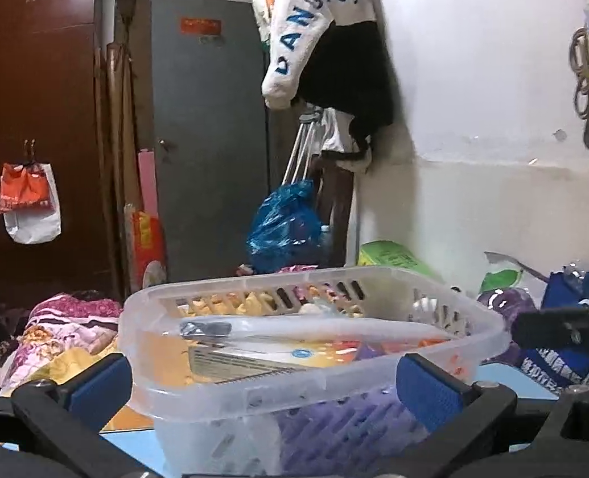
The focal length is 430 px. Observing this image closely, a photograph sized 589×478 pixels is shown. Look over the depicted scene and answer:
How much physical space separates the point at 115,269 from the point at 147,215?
1.263 feet

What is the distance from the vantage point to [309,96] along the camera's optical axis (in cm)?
129.2

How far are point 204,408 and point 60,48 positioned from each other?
2.374 meters

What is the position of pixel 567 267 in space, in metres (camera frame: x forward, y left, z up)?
(0.772, -0.587, -0.052)

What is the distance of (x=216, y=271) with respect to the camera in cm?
277.2

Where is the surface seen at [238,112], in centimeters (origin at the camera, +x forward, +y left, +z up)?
(266.7, 35.4, 82.9)

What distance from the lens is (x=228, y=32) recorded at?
2.521m

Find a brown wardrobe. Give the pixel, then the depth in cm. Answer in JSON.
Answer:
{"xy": [36, 86], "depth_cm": 188.9}

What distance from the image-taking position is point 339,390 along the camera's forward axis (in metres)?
0.235

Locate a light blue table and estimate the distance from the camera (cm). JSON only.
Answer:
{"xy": [132, 439], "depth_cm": 33.5}

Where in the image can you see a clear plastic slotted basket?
(451, 347)

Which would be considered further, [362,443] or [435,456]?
[362,443]

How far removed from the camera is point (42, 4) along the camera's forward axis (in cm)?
178.6

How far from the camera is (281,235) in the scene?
5.473 feet

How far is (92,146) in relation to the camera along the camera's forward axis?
208.4cm

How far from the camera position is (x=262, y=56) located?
2.651m

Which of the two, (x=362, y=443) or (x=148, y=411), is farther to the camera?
(x=362, y=443)

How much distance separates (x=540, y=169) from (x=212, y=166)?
6.979ft

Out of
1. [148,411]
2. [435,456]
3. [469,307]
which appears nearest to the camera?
[435,456]

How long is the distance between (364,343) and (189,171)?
2.453m
